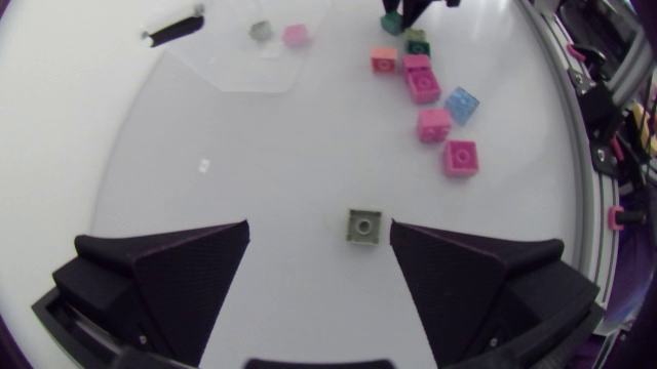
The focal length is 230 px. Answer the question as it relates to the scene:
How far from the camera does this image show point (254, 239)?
244 millimetres

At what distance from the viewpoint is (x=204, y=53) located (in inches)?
16.13

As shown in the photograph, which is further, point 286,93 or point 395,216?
point 286,93

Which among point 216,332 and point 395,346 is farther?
point 216,332

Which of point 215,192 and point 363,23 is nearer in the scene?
point 215,192

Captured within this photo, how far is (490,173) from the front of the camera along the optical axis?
0.651 ft

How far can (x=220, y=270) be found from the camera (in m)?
0.08

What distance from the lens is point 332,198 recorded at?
23.7cm

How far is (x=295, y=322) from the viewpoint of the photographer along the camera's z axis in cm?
20.1

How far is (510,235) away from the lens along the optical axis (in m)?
0.17

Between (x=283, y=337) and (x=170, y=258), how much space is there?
214 millimetres

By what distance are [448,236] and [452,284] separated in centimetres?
1.6

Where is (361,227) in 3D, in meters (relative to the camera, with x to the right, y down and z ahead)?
(0.039, 0.054, 0.202)

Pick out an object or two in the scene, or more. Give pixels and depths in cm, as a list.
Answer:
- lone lime brick (363, 227): 20.1 cm

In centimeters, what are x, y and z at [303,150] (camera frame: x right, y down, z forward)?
(-1.8, -1.9, 26.5)

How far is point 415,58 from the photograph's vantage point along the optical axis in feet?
0.77

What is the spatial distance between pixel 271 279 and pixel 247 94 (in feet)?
0.83

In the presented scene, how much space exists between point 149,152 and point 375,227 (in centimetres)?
41.0
